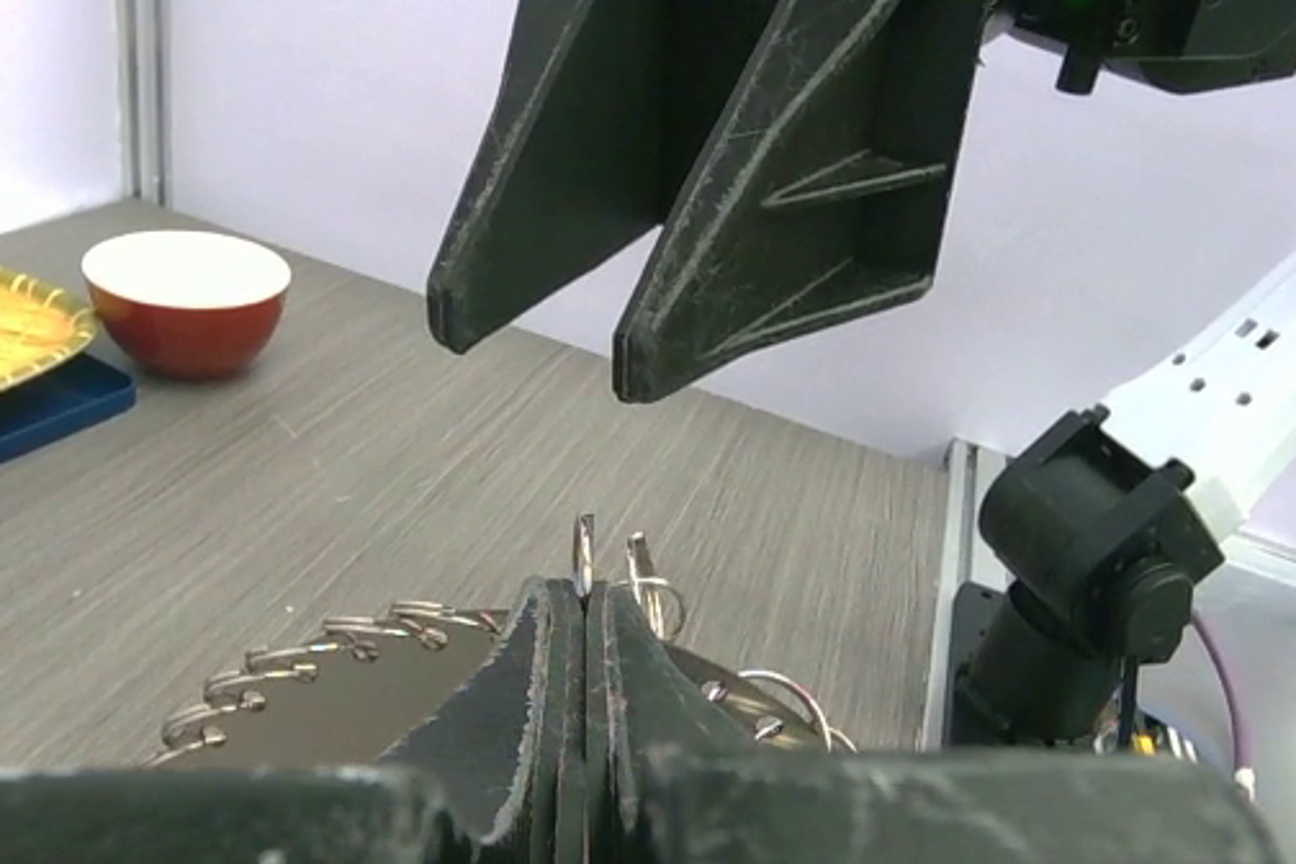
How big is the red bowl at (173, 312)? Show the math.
True span ≈ 10.2 cm
Edges: (93, 306), (281, 306)
Span in the image = 281 - 93 = 188 px
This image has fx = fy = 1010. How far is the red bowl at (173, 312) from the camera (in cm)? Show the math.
Distance from the camera = focal length × true span / span in the image = 1010 × 10.2 / 188 = 54.8 cm
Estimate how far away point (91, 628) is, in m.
0.42
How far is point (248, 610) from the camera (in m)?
0.46
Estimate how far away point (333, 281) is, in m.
0.79
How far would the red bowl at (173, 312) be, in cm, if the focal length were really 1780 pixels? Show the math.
Distance from the camera = focal length × true span / span in the image = 1780 × 10.2 / 188 = 96.6 cm
